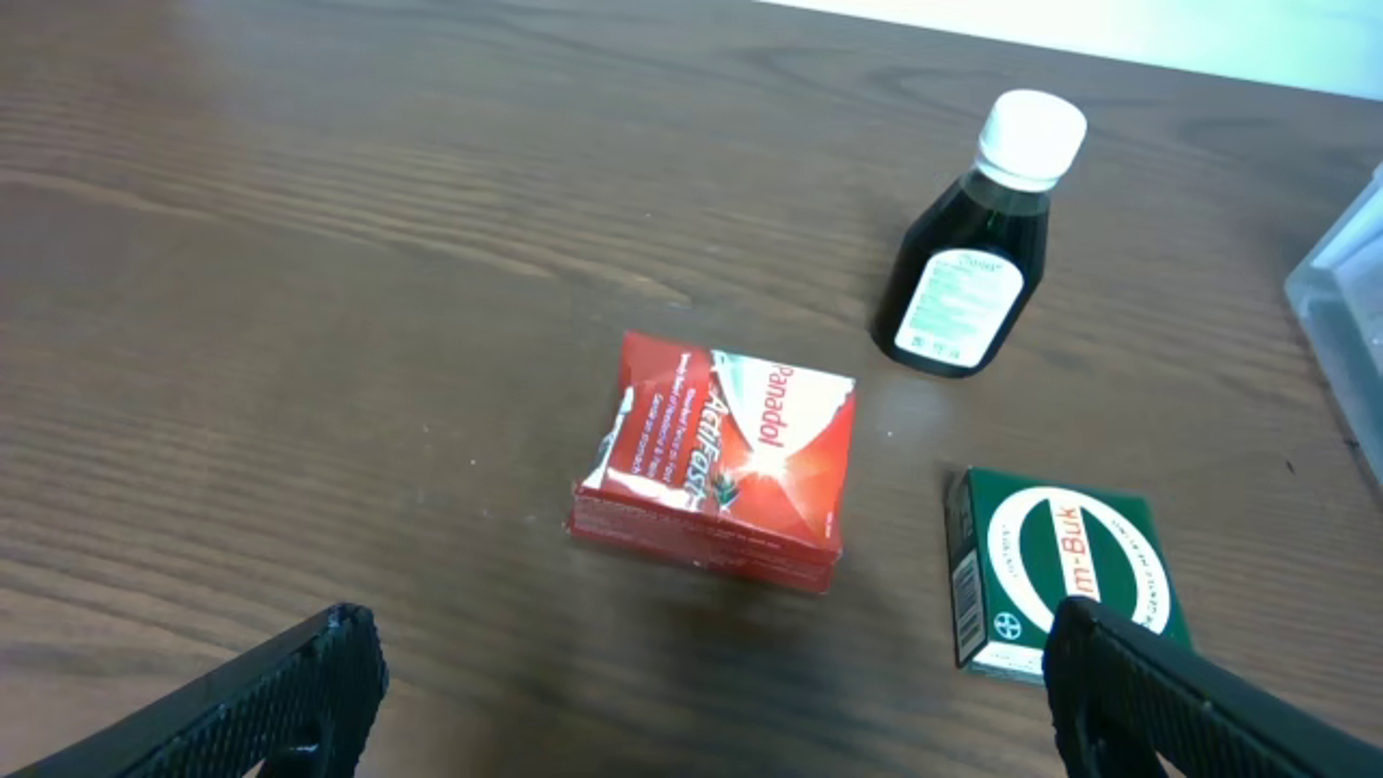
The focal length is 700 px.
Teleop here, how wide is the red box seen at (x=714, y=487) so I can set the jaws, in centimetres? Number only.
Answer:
8
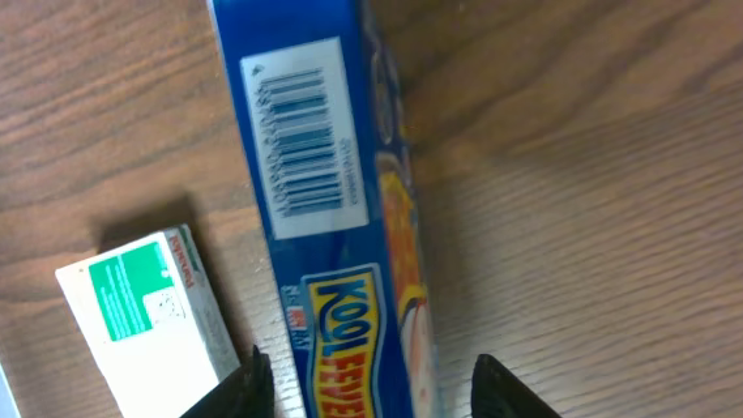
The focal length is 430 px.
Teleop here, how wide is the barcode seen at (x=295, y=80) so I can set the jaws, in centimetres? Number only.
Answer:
2
